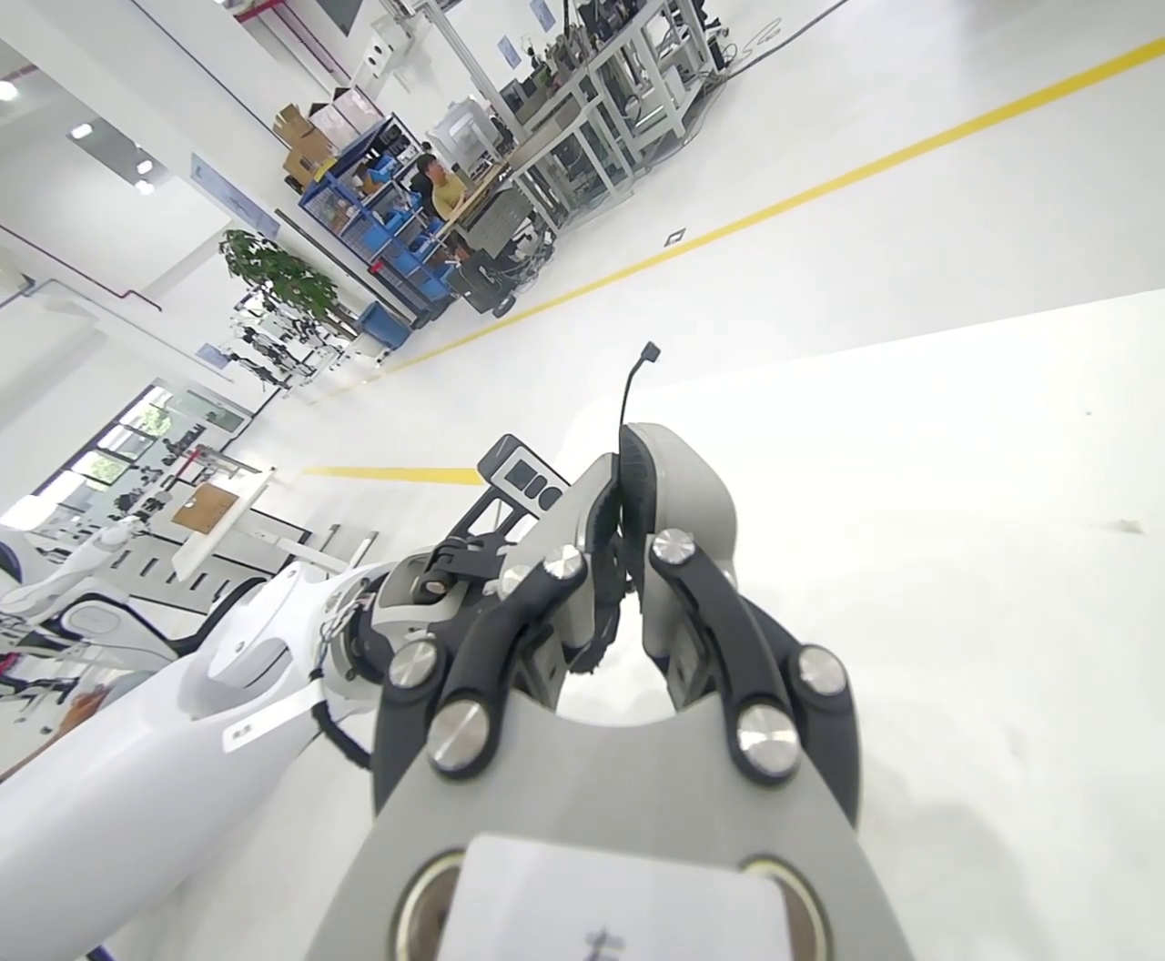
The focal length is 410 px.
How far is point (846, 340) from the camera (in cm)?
126.5
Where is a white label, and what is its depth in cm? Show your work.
Location: (528, 899)
Opposite edges: (454, 897), (782, 897)
Apparent size = 782 - 454 = 328 px
Physical size ≈ 3.7 cm
Distance = focal length * physical size / apparent size = 410 * 3.7 / 328 = 4.6 cm
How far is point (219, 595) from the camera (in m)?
2.565
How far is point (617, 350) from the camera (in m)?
2.036
